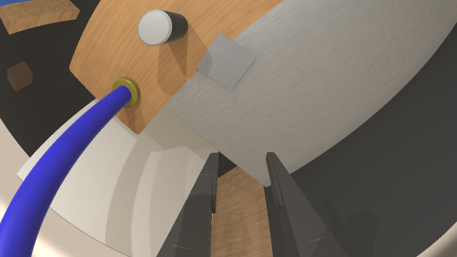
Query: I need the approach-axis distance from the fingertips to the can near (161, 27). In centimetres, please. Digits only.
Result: 20.7
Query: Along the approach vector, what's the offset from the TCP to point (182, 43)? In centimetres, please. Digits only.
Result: 32.8
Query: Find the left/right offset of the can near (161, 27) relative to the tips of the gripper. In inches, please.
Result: 4.6 to the left
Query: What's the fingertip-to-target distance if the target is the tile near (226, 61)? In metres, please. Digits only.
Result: 0.316
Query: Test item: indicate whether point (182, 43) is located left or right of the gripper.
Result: left
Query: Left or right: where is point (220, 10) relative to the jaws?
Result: left
